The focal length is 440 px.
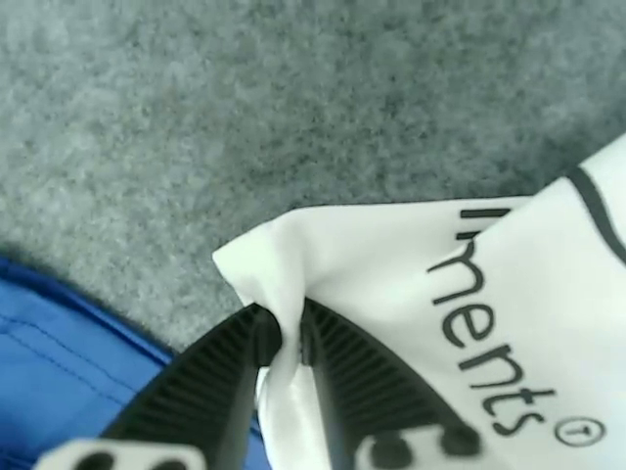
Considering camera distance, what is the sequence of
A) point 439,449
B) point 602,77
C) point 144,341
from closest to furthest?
point 439,449 → point 602,77 → point 144,341

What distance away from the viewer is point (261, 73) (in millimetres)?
109

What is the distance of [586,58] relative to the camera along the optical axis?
4.10 inches

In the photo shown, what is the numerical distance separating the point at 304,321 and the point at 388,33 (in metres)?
0.07

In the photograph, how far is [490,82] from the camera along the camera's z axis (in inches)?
4.20

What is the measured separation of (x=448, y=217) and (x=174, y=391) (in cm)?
7.5

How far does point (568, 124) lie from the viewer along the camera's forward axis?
0.355 feet

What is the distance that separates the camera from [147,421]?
0.267 feet

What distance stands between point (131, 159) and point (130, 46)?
0.03 m

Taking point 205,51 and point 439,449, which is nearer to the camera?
point 439,449

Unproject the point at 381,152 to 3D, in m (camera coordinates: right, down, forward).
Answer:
(0.018, -0.021, 0.112)

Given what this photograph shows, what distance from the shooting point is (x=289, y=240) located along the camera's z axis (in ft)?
0.36

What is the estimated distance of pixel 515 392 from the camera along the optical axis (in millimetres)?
119

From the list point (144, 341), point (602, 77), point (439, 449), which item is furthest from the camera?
point (144, 341)

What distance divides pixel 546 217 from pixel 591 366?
4.2cm

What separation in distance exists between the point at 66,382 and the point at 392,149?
0.11 m

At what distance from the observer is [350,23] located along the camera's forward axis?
0.10 metres

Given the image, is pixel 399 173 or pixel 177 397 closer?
pixel 177 397

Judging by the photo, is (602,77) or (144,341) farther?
(144,341)

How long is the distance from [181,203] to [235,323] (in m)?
0.04

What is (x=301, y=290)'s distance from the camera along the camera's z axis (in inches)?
4.53

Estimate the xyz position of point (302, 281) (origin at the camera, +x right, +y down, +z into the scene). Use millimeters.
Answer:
(-2, 12, 115)

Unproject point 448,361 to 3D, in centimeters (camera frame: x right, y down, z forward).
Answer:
(3.7, 3.4, 11.9)
